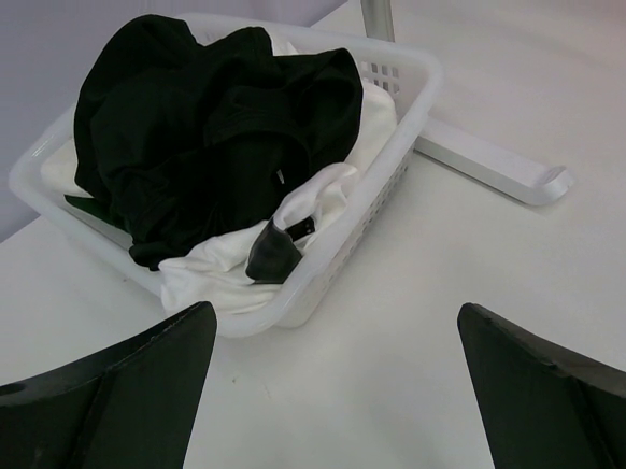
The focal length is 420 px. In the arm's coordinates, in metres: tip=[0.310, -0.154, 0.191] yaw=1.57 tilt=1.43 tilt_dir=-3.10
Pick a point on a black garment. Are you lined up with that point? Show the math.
Black garment: at (197, 137)
Where the gripper would land if it went straight down: (408, 418)
Gap right in the picture ≈ -0.106 m
Gap up in the picture ≈ 0.149 m
Picture right, in the arm's axes = (cos(yaw), sin(yaw)) = (cos(1.57), sin(1.57)) = (0.001, 1.000)
Picture up, in the arm's axes = (-sin(yaw), cos(yaw)) = (-1.000, 0.001)
Move = gap right × picture right + gap up × picture up = -0.106 × (0.001, 1.000) + 0.149 × (-1.000, 0.001) = (-0.149, -0.106) m
New position = tip + move = (0.310, -0.154) + (-0.149, -0.106) = (0.161, -0.260) m
Distance to move = √((-0.149)² + (-0.106)²) = 0.183 m
Lined up (within 0.02 m)? 0.183 ≥ 0.02, so no
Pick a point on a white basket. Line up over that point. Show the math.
White basket: at (407, 72)
Where the gripper would land if it went straight down: (408, 418)
Gap right in the picture ≈ 0.030 m
Gap up in the picture ≈ 0.242 m
Picture right, in the arm's axes = (cos(yaw), sin(yaw)) = (cos(1.57), sin(1.57)) = (0.001, 1.000)
Picture up, in the arm's axes = (-sin(yaw), cos(yaw)) = (-1.000, 0.001)
Move = gap right × picture right + gap up × picture up = 0.030 × (0.001, 1.000) + 0.242 × (-1.000, 0.001) = (-0.242, 0.030) m
New position = tip + move = (0.310, -0.154) + (-0.242, 0.030) = (0.068, -0.124) m
Distance to move = √((-0.242)² + 0.030²) = 0.244 m
Lined up before moving (within 0.02 m)? 0.244 ≥ 0.02, so no
